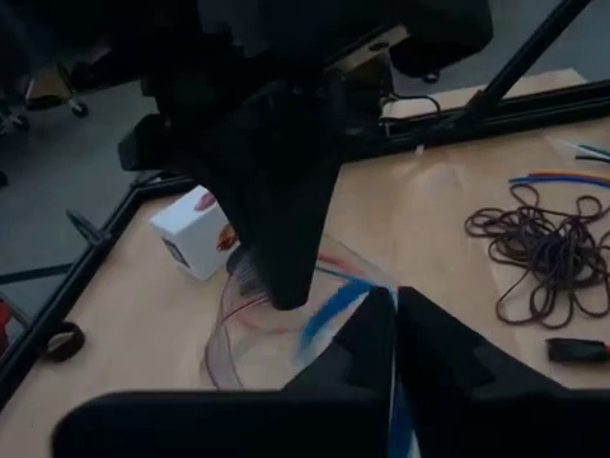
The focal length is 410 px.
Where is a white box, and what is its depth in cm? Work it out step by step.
Pixel: (193, 227)
Endpoints: (176, 202), (219, 266)
Size in pixels = √((219 − 176)² + (266 − 202)²) = 77 px
True size ≈ 8.6 cm
Distance from the camera = focal length × true size / size in pixels = 410 × 8.6 / 77 = 45.8 cm
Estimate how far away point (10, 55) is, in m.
0.11
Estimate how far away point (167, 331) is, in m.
0.42
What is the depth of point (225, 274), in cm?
46.7
